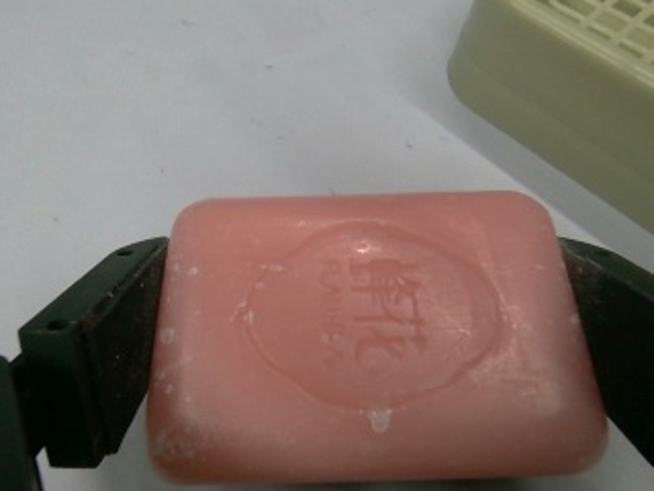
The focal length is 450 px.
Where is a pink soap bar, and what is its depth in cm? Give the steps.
Location: (370, 356)
Opposite edges: (156, 343), (581, 332)
Apparent span = sqrt((581 - 156)^2 + (343 - 332)^2) = 425 px
Real span: about 7.0 cm
Depth = focal length * real span / apparent span = 450 * 7.0 / 425 = 7.4 cm
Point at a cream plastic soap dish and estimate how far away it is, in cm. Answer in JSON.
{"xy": [612, 80], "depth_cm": 9.9}
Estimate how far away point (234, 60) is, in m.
0.145
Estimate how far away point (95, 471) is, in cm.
8.0
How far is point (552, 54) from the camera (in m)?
0.105
